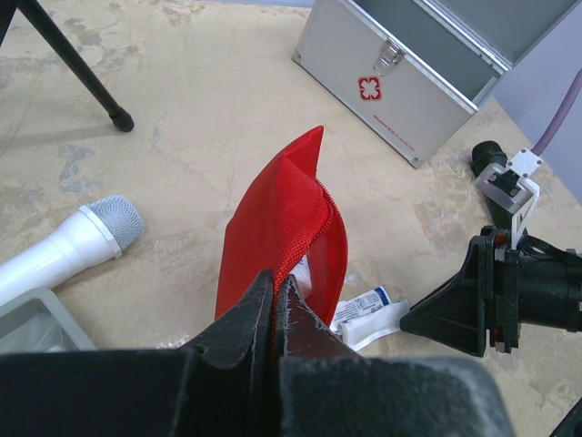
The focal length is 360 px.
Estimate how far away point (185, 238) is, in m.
0.338
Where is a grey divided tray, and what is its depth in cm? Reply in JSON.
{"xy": [37, 323], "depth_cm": 24.5}
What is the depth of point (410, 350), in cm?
36.8
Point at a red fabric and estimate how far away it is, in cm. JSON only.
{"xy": [287, 218], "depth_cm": 14.1}
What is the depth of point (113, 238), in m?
0.272
